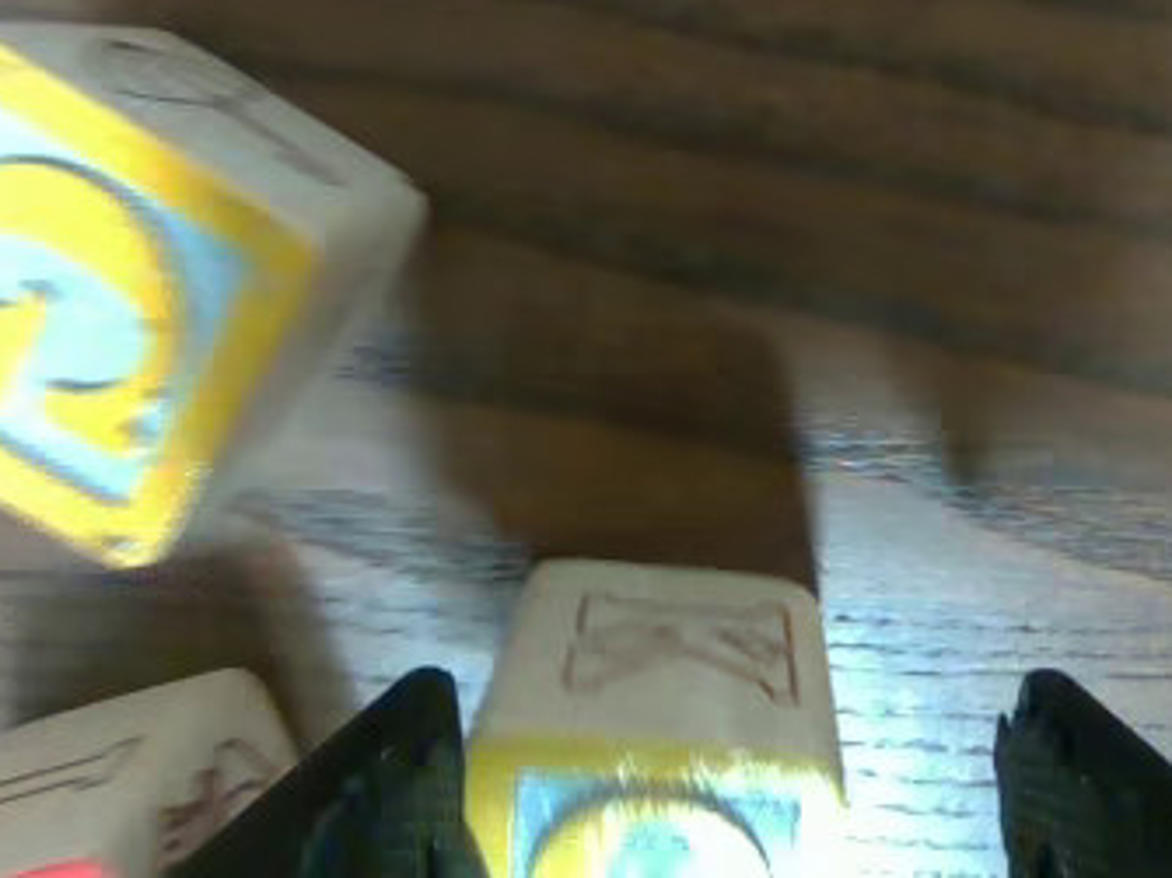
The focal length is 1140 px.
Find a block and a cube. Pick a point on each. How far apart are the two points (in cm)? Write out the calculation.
Block: pixel (106, 260), depth ≈ 7.8 cm
Cube: pixel (652, 746), depth ≈ 8.7 cm
Difference across the image ≈ 5.2 cm
Depth difference = 8.7 − 7.8 = 0.9 cm
Distance = √(difference across the image² + depth difference²) = √(5.2² + 0.9²) = 5.3 cm
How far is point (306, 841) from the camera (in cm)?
6.7
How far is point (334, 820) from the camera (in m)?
0.069
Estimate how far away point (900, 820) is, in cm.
12.4
